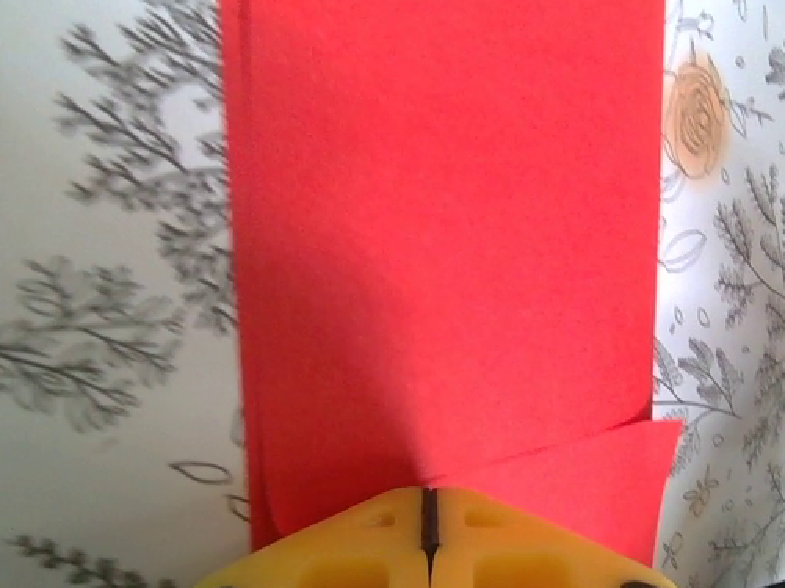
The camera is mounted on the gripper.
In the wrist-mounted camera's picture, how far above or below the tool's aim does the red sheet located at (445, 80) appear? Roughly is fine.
Up 60 millimetres

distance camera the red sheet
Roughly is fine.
92 millimetres

